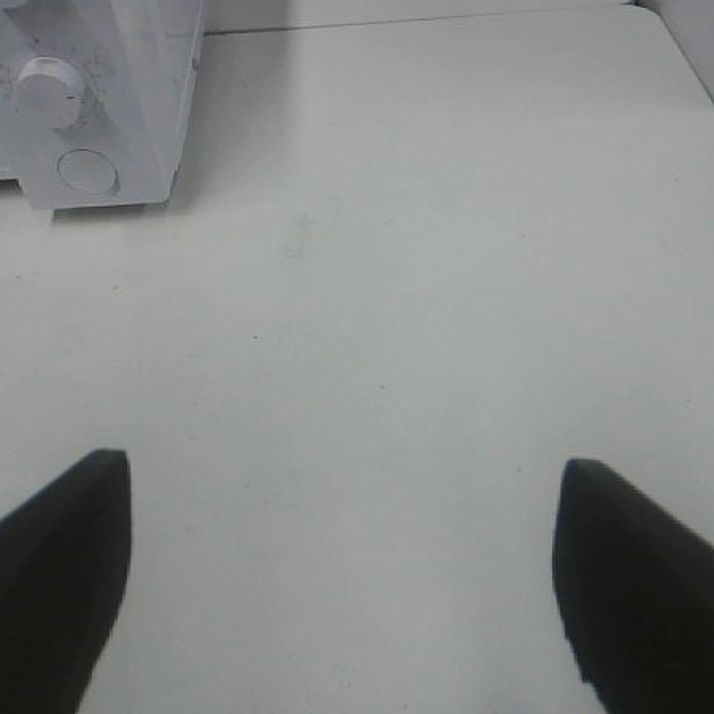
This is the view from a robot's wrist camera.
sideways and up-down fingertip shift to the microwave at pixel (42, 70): left 16.3 centimeters / up 3.5 centimeters
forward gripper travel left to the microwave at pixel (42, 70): 36.0 centimeters
